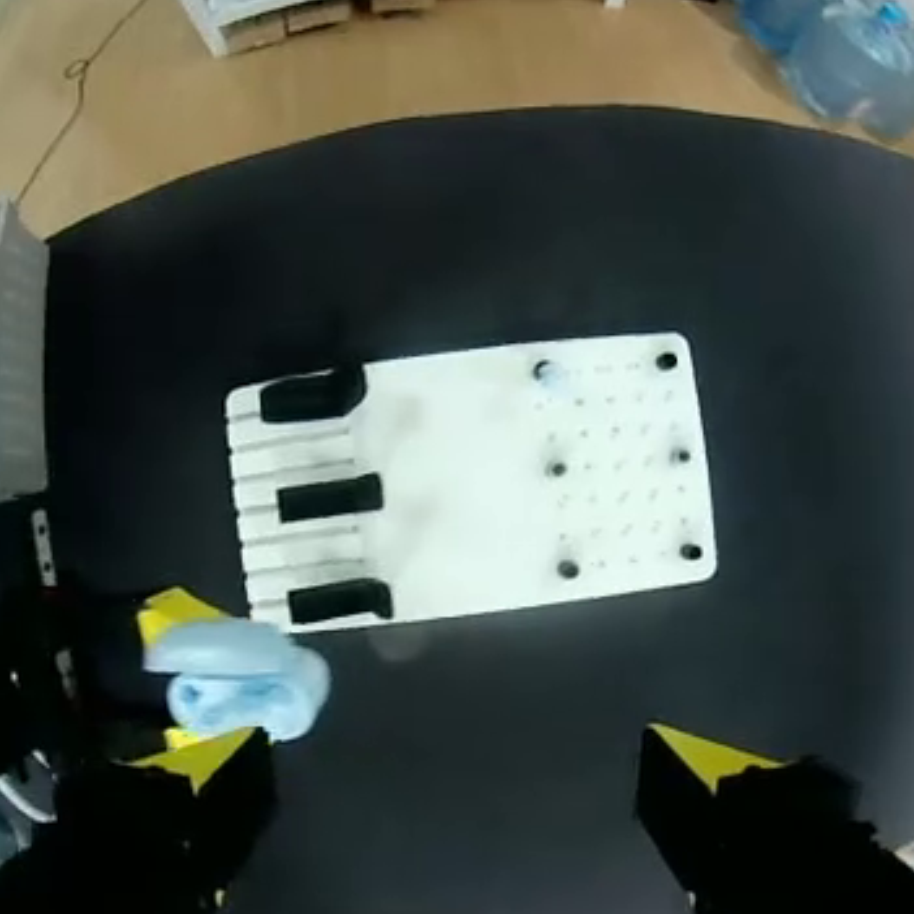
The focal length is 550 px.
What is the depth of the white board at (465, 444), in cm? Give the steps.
Actual span: about 15.7 cm
Edges: (454, 352), (486, 610)
Span in the image = sqrt((486 - 454)^2 + (610 - 352)^2) = 260 px
Depth = focal length * actual span / span in the image = 550 * 15.7 / 260 = 33.2 cm
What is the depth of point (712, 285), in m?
0.32
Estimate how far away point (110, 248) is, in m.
0.31
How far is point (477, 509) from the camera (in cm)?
32.6
